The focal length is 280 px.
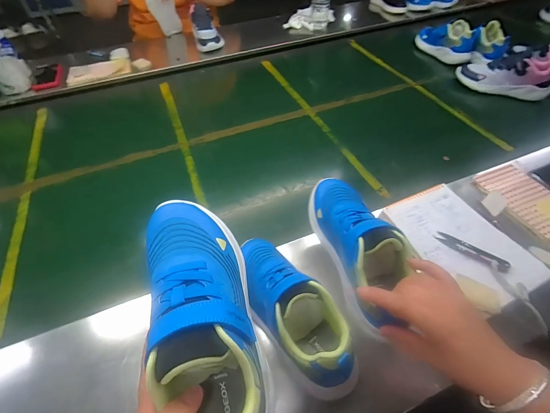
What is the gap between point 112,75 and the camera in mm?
841

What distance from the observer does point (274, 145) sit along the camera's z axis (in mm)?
716

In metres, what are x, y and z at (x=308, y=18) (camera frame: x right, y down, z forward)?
(0.127, -0.714, 1.059)

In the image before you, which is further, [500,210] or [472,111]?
[472,111]

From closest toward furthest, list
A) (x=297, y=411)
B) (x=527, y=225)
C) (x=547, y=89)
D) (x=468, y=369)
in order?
(x=468, y=369)
(x=297, y=411)
(x=527, y=225)
(x=547, y=89)

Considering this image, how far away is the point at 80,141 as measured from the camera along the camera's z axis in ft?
3.211

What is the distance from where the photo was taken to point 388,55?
124.5cm

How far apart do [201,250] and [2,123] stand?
95.1 centimetres

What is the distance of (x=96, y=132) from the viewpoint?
0.982m

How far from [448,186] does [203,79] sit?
861 millimetres

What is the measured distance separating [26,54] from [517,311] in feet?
6.850

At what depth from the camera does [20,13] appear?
1.252 meters

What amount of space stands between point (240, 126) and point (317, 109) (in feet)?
0.737

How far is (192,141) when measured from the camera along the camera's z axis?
0.702 metres

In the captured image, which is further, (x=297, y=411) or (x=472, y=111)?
(x=472, y=111)

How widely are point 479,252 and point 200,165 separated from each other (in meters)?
0.639

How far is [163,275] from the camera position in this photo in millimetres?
240

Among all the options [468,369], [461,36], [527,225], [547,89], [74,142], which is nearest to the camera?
[468,369]

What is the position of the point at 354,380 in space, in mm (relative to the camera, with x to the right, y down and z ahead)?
(91, 200, 320)

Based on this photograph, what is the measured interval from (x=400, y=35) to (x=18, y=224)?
1420mm

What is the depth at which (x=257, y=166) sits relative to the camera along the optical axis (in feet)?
2.418

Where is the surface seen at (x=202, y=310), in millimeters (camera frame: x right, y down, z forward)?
(-54, 78, 208)

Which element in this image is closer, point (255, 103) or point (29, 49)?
point (255, 103)
